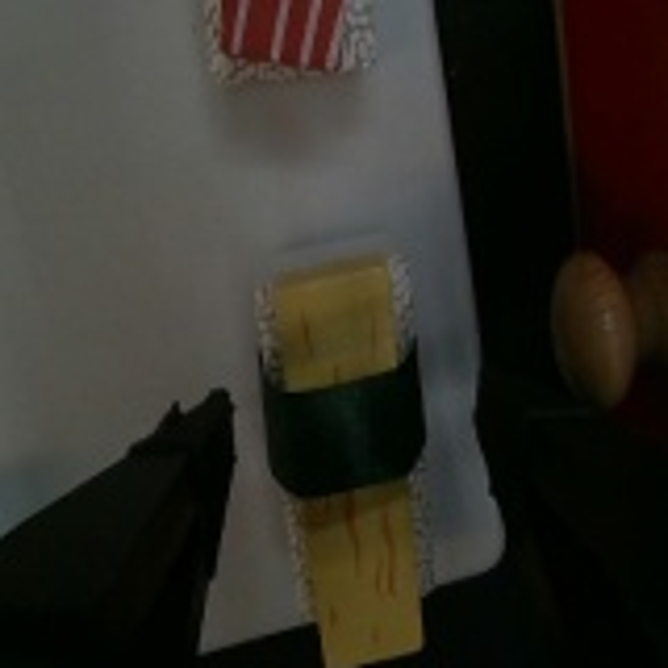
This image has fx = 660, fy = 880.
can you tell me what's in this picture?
it's a dim view of a toy-looking egg sushi with a dark band around it and part of a red striped piece, on a pale surface between dark gripper fingers.
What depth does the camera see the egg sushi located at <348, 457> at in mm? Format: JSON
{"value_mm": 147}
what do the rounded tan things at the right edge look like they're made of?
wood, by the look of it
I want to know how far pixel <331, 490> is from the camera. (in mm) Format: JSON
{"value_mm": 148}
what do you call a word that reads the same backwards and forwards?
a palindrome
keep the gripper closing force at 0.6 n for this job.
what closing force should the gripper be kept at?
0.6 n
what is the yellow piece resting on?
it's resting on a pale, whitish board or tray.
